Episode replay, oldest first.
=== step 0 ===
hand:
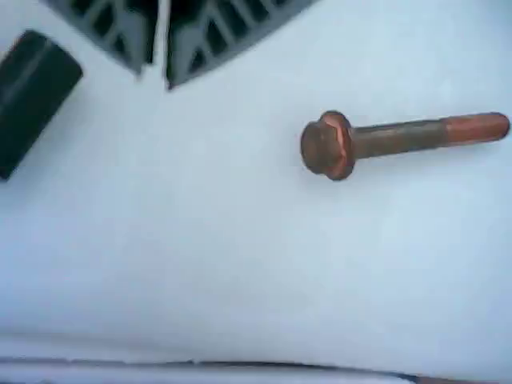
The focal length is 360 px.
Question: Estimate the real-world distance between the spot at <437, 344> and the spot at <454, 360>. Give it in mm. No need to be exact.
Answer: 13 millimetres

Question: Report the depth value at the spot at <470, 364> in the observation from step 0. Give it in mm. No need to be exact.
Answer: 212 millimetres

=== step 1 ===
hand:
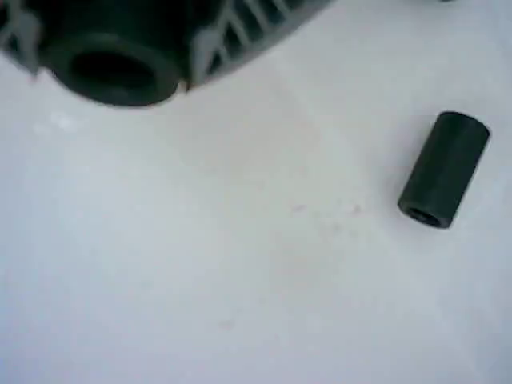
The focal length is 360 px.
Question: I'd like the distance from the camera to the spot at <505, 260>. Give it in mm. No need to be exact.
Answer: 190 millimetres

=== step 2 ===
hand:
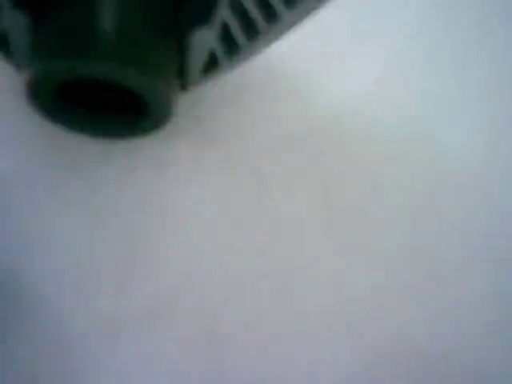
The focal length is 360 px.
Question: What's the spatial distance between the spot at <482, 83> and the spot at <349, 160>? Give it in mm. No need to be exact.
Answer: 47 millimetres

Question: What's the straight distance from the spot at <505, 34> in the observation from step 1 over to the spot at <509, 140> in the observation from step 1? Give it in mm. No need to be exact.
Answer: 58 millimetres

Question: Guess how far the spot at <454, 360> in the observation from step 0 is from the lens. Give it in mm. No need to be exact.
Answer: 214 millimetres

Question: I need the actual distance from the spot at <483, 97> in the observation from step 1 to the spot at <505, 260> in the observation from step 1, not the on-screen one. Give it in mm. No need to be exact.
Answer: 88 millimetres

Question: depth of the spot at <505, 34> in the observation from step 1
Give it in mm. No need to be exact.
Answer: 194 millimetres

